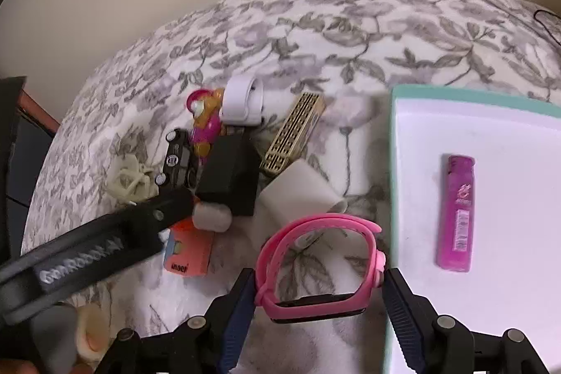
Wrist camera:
the pink watch at pixel (x=313, y=307) how wide
Use m. Round it.
0.06 meters

Range to the pink watch at pixel (x=313, y=307), in m? Round it.
0.10 meters

